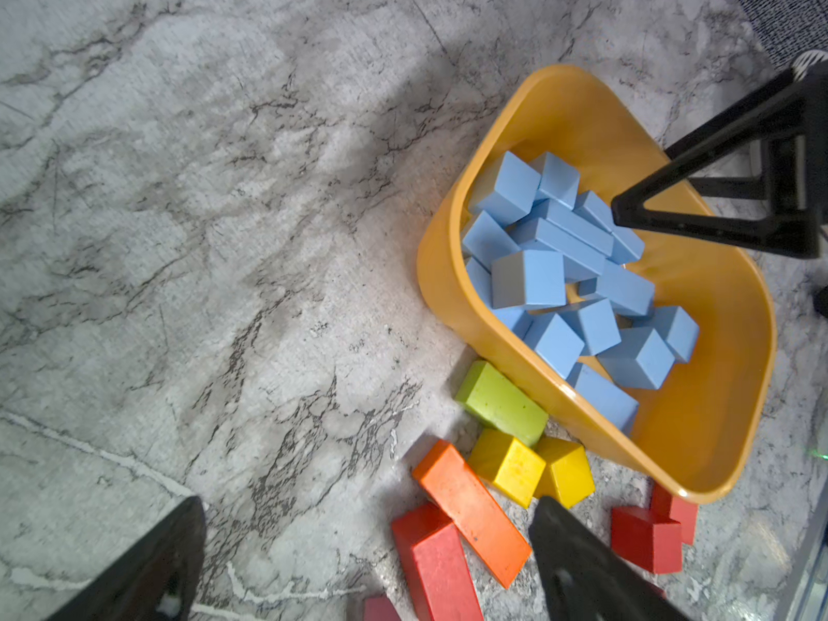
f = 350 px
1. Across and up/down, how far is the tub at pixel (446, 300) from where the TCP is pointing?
0.046m to the right / 0.009m up
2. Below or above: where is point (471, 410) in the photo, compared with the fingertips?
above
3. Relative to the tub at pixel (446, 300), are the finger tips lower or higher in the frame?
lower
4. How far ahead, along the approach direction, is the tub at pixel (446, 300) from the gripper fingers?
about 0.109m
